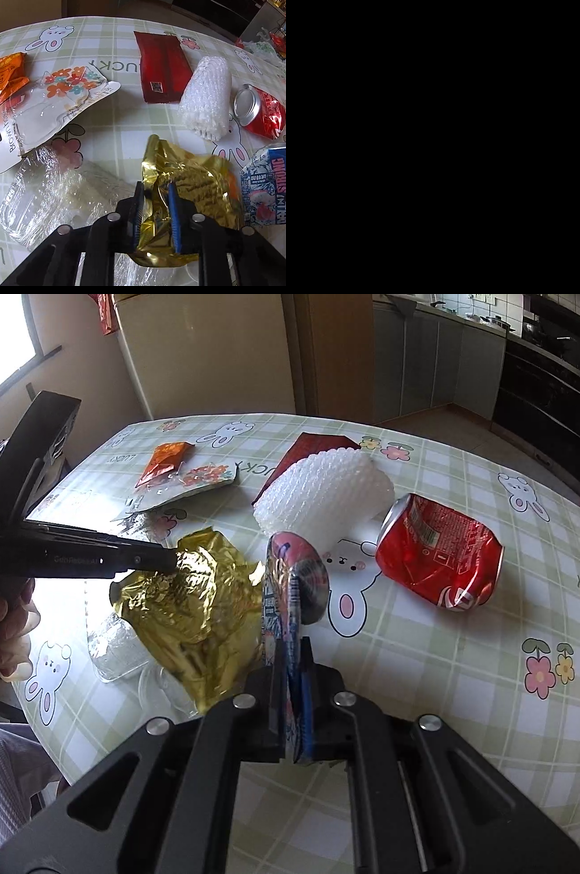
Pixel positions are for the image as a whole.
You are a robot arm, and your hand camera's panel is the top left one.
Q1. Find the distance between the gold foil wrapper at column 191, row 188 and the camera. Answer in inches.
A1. 5.0

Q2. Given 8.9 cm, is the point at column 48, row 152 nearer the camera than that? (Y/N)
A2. N

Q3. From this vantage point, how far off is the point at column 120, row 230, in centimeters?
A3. 7.4

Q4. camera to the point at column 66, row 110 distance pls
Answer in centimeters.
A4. 15.1

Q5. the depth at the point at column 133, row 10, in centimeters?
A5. 126.3

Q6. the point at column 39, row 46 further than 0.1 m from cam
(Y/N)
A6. Y

